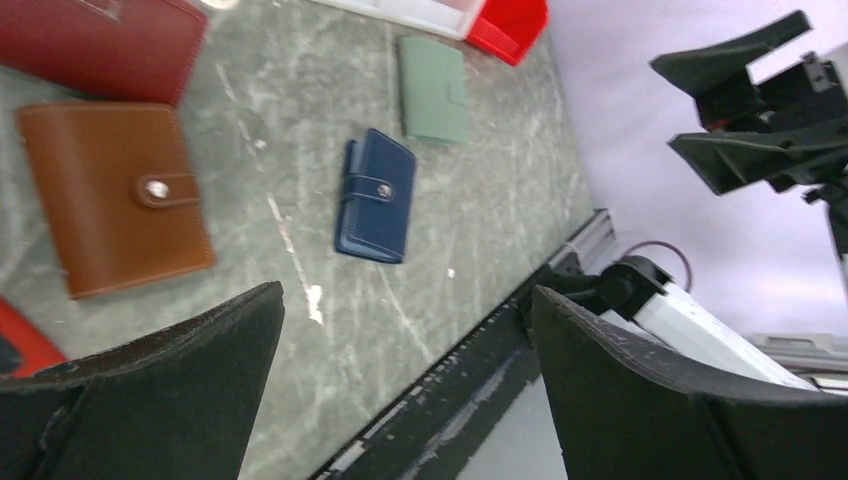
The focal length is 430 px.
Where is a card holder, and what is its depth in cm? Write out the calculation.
Position in the image: (372, 229)
Opposite edges: (368, 258), (384, 135)
Apparent size = √((384 - 368)² + (258 - 135)²) = 124 px
Real size ≈ 11.1 cm
Depth = focal length · real size / apparent size = 430 · 11.1 / 124 = 38.5 cm
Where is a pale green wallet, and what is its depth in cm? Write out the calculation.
Position in the image: (431, 60)
Opposite edges: (430, 40), (436, 142)
Apparent size = √((436 - 430)² + (142 - 40)²) = 102 px
Real size ≈ 10.9 cm
Depth = focal length · real size / apparent size = 430 · 10.9 / 102 = 46.0 cm
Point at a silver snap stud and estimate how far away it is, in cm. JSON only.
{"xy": [157, 189], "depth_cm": 24.9}
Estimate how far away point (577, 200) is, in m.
0.747
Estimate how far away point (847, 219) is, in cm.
39.5
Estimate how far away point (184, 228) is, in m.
0.263
